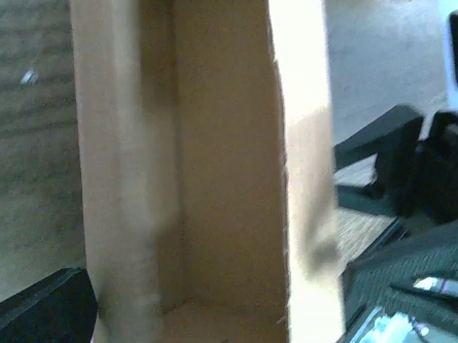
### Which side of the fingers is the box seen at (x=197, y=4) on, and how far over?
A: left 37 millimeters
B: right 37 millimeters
A

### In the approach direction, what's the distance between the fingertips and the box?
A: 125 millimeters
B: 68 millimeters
A

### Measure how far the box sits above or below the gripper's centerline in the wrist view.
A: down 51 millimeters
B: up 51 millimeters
B

